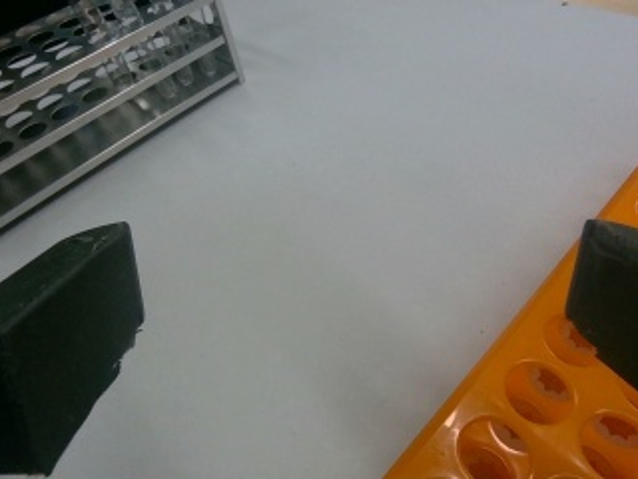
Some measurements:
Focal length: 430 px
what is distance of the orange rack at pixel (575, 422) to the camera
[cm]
Estimated at 11.9 centimetres.

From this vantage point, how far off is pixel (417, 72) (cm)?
About 33.2 centimetres from the camera.

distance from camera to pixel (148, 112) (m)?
Somewhere near 0.321 metres.

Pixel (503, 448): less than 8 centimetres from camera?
No.

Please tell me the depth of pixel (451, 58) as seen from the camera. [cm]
Close to 33.8 centimetres.

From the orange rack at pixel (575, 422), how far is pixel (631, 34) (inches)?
It's about 13.0 inches.

